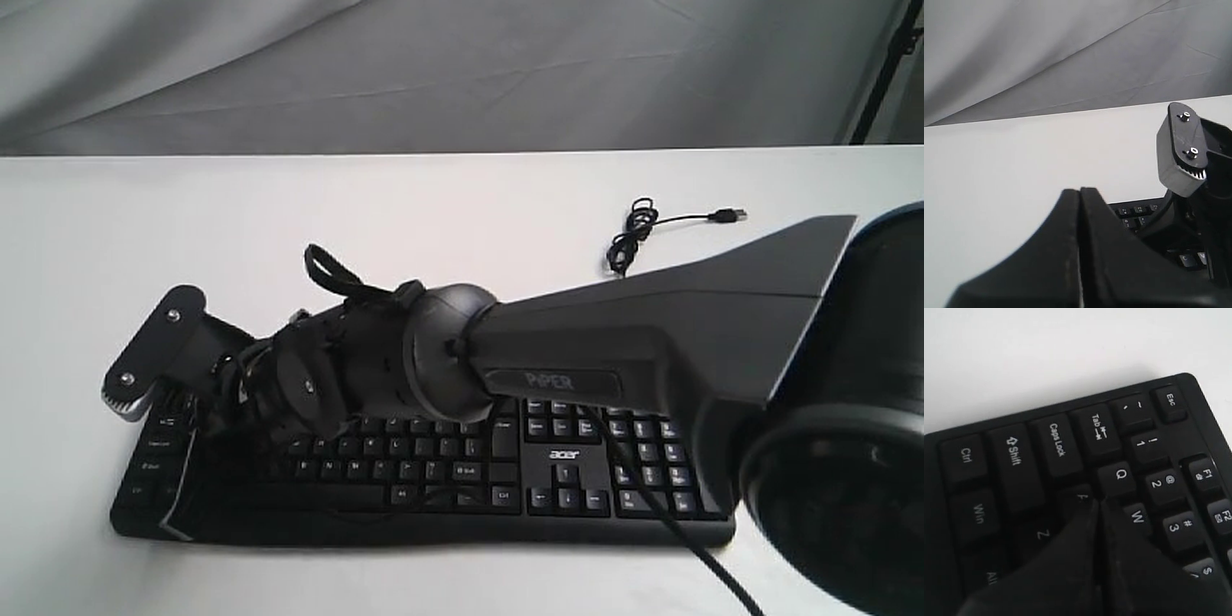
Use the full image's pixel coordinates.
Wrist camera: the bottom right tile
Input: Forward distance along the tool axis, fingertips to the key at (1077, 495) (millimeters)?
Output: 14 mm from the fingertips.
